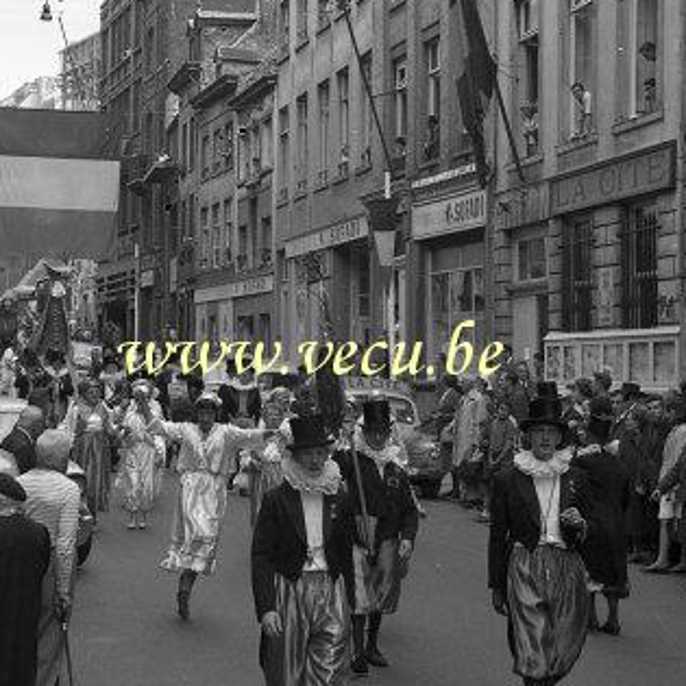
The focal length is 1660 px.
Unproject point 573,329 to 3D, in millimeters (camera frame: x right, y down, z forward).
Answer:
(3599, -211, 26055)

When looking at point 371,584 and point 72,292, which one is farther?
point 72,292

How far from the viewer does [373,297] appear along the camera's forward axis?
33799 millimetres

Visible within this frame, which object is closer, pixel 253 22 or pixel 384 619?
pixel 384 619

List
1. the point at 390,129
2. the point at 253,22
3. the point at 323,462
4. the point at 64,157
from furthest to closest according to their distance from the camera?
the point at 253,22
the point at 390,129
the point at 64,157
the point at 323,462

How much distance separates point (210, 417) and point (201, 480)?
0.88 m

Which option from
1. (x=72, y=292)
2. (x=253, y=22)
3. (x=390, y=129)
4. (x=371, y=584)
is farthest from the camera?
(x=72, y=292)

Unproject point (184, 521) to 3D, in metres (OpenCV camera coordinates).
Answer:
(-1.29, 1.45, 13.56)

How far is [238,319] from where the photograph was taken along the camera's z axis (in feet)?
175

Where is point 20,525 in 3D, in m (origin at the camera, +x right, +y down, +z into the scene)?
(-1.65, 0.93, 8.49)

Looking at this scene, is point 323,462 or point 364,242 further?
point 364,242

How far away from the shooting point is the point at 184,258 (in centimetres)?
6156

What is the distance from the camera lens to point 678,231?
22264 mm

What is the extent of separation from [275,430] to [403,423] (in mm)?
8665

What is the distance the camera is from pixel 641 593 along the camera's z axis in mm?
14850

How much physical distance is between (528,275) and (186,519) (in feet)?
51.8

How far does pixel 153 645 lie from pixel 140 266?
58762 mm

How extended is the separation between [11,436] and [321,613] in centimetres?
587

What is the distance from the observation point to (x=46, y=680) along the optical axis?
29.0ft

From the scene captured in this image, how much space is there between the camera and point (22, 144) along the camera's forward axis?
2976 cm

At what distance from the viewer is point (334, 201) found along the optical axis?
4175 cm

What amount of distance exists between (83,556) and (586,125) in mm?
13873

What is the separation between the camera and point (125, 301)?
74.7 metres
